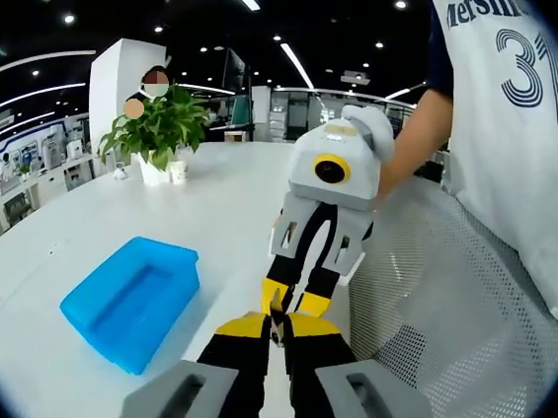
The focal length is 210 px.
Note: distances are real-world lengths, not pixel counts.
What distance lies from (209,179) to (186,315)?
1.816ft

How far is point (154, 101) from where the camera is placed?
1.783 feet

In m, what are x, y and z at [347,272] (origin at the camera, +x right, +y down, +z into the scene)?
(0.053, 0.048, 0.150)

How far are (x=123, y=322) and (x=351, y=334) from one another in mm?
270

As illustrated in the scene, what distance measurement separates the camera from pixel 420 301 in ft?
0.607

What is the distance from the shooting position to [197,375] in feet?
0.152

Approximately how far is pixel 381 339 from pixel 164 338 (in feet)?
0.792

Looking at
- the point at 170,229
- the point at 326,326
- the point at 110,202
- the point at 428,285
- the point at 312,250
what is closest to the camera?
the point at 326,326

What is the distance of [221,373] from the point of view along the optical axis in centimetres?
5.0

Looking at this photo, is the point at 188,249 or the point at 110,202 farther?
the point at 110,202

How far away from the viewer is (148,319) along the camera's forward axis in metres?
0.148

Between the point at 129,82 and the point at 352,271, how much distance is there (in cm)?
363.2

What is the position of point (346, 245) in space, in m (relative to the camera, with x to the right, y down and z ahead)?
(0.057, 0.031, 0.168)

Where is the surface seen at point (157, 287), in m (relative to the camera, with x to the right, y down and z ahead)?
(-0.165, 0.105, 0.235)

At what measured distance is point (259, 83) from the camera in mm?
4774

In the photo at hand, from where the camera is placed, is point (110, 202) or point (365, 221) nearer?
point (365, 221)

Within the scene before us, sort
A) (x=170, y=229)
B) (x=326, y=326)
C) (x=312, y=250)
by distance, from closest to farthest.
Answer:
(x=326, y=326) < (x=312, y=250) < (x=170, y=229)

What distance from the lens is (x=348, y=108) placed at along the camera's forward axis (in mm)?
163

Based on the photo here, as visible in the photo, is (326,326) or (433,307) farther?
(433,307)

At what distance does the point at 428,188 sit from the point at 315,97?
17.980 feet

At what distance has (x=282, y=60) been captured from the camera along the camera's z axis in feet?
12.883

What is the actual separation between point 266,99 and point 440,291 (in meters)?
5.696

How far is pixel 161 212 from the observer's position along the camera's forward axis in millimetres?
449
